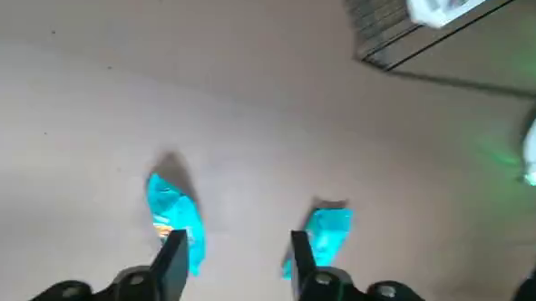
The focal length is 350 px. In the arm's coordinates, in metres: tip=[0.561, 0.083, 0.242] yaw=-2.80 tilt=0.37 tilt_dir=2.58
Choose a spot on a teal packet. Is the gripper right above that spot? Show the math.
Teal packet: at (174, 211)
Where the gripper would land: (198, 87)
Offset right in the image ~ -0.037 m
Offset up in the image ~ -0.119 m
Image right, in the arm's axes = (cos(yaw), sin(yaw)) = (cos(-2.80), sin(-2.80)) = (-0.942, -0.335)
Image up, in the arm's axes = (-sin(yaw), cos(yaw)) = (0.335, -0.942)
Move = offset right * image right + offset up * image up = -0.037 * (-0.942, -0.335) + (-0.119) * (0.335, -0.942) = (-0.005, 0.124) m
Goal = tip + move = (0.561, 0.083) + (-0.005, 0.124) = (0.556, 0.207) m
Length of the move = sqrt((-0.005)**2 + 0.124**2) = 0.124 m
Lined up (within 0.02 m)? 0.124 >= 0.02, so no
